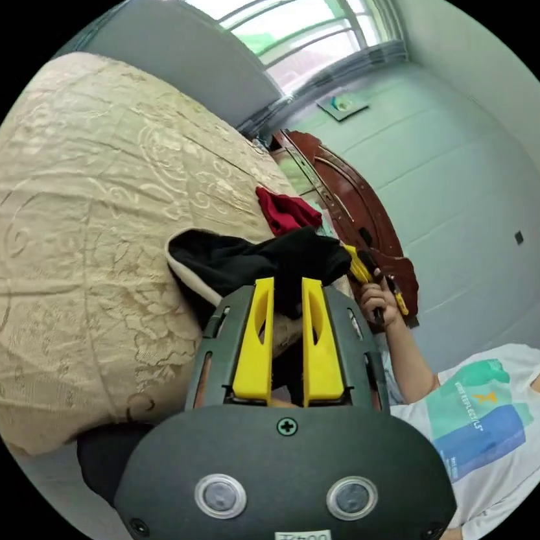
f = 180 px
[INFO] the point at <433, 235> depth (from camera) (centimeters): 116.6
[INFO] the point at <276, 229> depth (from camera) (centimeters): 84.4
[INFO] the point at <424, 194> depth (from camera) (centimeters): 122.3
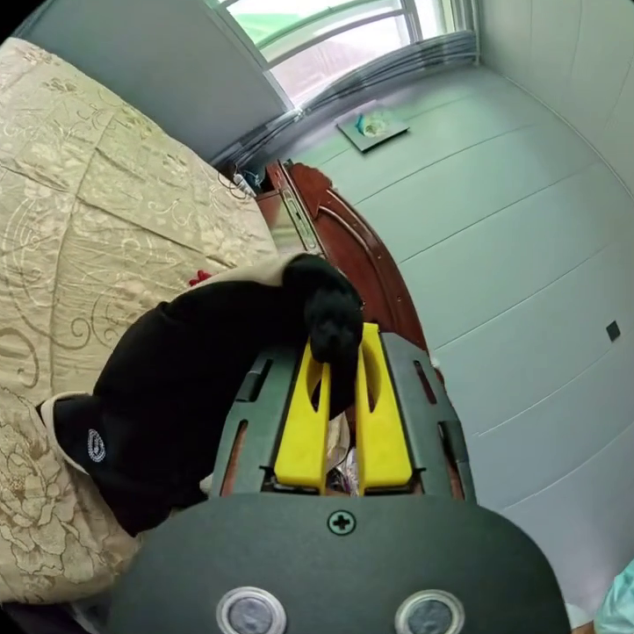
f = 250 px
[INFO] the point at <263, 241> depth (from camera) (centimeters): 160.6
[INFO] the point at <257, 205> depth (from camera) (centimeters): 183.5
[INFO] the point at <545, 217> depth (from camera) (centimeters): 119.0
